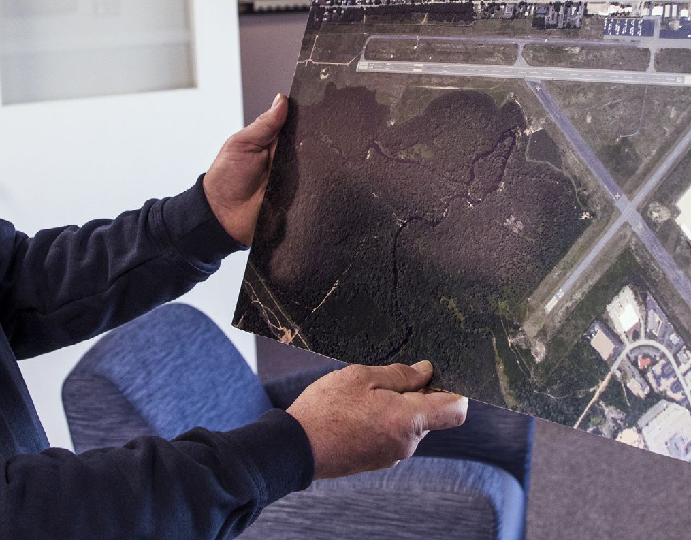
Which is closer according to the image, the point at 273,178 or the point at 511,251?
the point at 511,251

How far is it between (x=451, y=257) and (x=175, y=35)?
2.86 meters

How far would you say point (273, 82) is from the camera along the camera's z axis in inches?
246

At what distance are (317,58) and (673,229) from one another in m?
0.44

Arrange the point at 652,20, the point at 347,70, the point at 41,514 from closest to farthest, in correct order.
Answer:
the point at 41,514
the point at 652,20
the point at 347,70

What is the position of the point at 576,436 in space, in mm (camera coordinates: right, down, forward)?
(726, 523, 3951)

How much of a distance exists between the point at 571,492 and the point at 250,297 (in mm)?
2406

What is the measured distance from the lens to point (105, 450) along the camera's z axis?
92cm

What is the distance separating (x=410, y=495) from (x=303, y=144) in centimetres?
95

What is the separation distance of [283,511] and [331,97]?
998 millimetres

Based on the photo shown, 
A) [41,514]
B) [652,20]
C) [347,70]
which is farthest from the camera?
[347,70]

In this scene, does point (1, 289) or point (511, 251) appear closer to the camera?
point (511, 251)

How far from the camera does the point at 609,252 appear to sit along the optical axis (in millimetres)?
994

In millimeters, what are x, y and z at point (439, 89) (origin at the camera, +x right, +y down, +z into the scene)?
(86, -167, 1135)

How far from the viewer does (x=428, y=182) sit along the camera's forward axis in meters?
1.11

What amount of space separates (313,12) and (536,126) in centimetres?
33

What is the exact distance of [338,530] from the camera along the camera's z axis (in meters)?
2.04

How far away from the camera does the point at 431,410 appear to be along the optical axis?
3.46 ft

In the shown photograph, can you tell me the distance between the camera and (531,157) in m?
1.05

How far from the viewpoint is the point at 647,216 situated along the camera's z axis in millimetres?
979

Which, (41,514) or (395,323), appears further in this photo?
(395,323)

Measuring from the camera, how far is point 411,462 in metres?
2.08

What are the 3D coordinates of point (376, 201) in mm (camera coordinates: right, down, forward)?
(29, -65, 1151)
